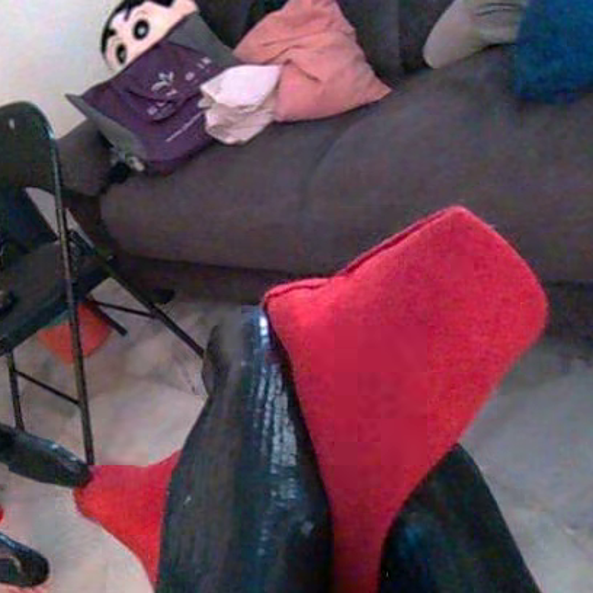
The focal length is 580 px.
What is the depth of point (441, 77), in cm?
84.0
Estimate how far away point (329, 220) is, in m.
0.843
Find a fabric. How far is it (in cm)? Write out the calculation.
Position in the image: (307, 37)
Endpoints: (279, 85), (355, 36)
Size in the image = √((355 − 279)² + (85 − 36)²) = 90 px
Real size ≈ 14.8 cm
Depth = focal length × real size / size in the image = 580 × 14.8 / 90 = 95.4 cm
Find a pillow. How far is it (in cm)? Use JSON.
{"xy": [576, 42], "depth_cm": 62.7}
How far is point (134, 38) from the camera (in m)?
1.145
